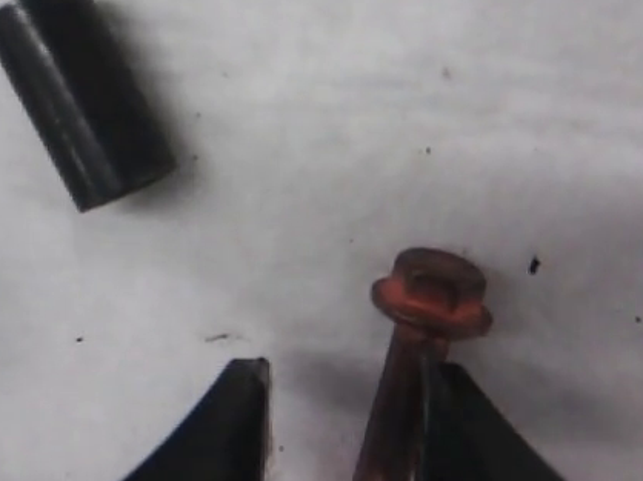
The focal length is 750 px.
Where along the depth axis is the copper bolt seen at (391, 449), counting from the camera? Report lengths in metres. Approximately 0.13 metres.
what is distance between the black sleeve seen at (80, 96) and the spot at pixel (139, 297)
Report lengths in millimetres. Approximately 40 millimetres.
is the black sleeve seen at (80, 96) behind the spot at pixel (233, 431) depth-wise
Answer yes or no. Yes.
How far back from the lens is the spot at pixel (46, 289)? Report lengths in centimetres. Approximately 15 centimetres.
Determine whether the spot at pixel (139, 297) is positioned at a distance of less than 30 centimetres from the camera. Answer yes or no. Yes.
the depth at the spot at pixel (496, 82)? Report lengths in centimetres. Approximately 13 centimetres.
